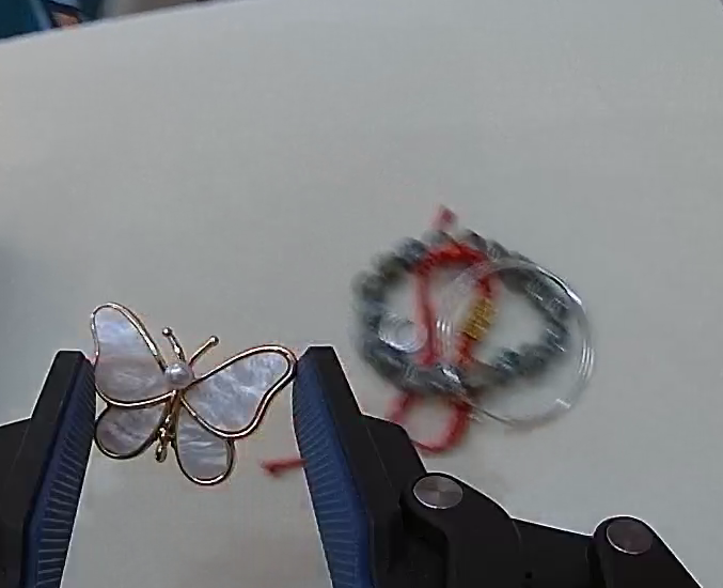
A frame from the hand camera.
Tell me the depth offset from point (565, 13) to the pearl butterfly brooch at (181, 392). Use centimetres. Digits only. -14.2
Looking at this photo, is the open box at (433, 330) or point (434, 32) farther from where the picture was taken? No open box in view.
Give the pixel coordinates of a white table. (287, 130)
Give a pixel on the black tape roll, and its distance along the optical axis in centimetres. Not visible.
